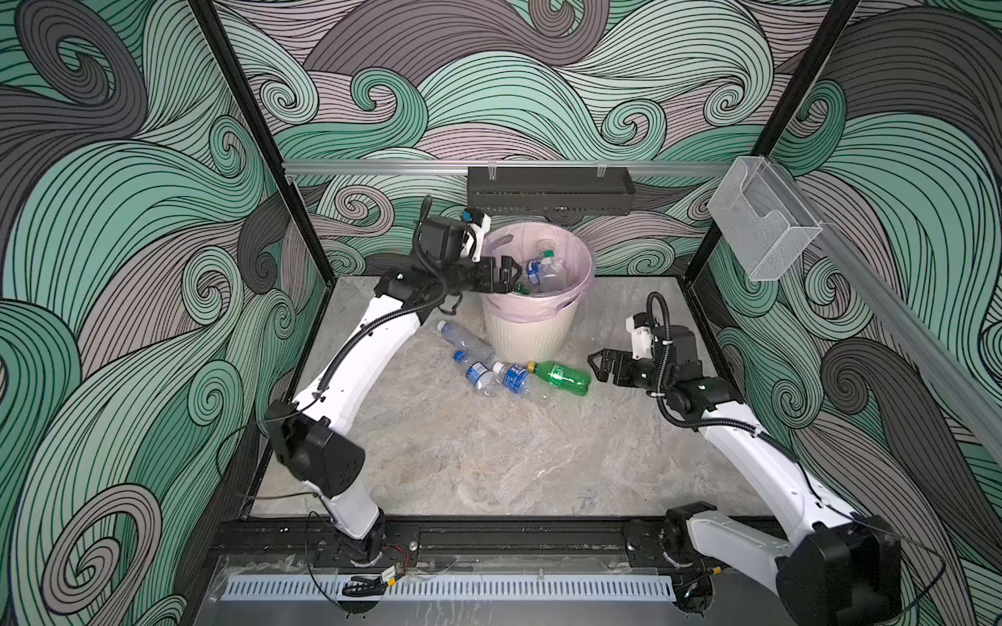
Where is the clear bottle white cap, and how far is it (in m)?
(463, 339), 1.025 m
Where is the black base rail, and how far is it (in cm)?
(449, 544), 76.1 cm
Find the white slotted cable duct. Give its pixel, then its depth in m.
(461, 586), 0.711 m
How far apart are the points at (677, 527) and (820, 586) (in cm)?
29.1
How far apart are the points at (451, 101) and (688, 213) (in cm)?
72.7
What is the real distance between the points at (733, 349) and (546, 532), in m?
0.719
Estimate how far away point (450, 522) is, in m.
0.791
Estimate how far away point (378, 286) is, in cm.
53.1
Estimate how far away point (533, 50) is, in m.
0.780
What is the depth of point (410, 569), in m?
0.726
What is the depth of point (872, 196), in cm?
67.9
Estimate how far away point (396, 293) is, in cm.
52.3
